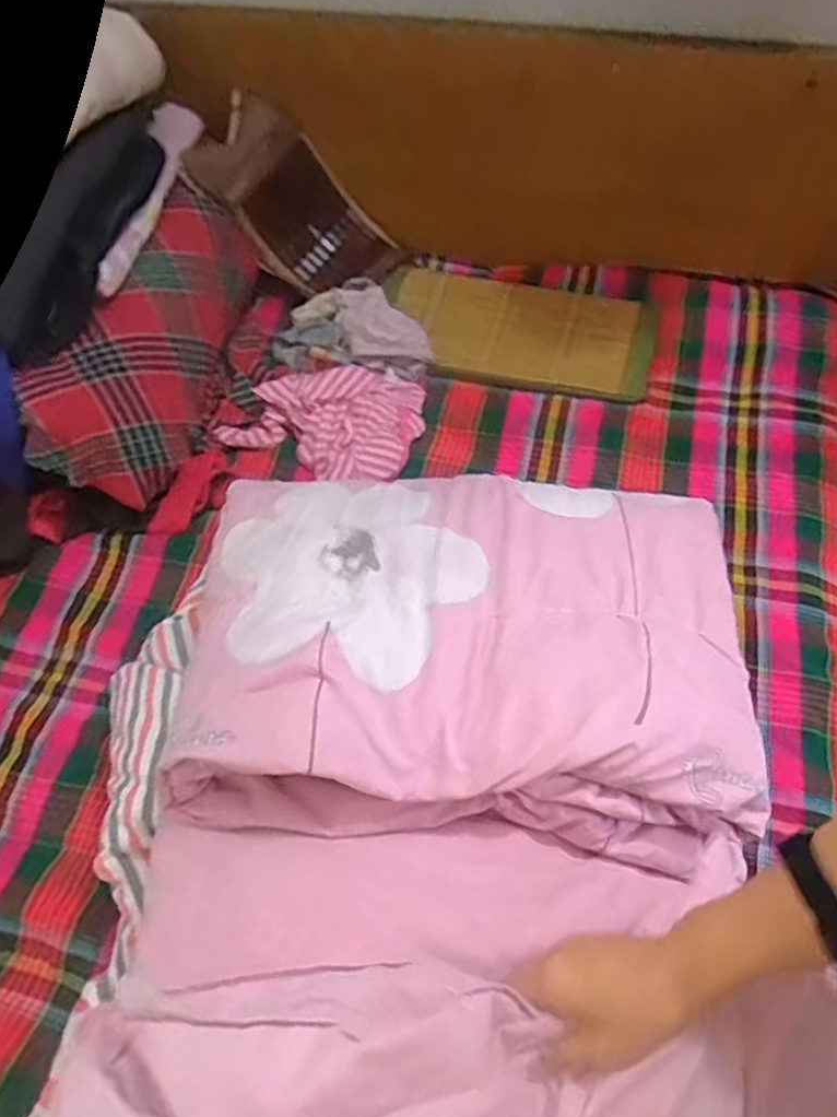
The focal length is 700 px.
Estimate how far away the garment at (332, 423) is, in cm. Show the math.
Endpoints: (215, 429), (424, 428)
True size ≈ 32.0 cm
Size in the image = √((424 − 215)² + (429 − 428)²) = 209 px
Distance = focal length × true size / size in the image = 700 × 32.0 / 209 = 107.2 cm
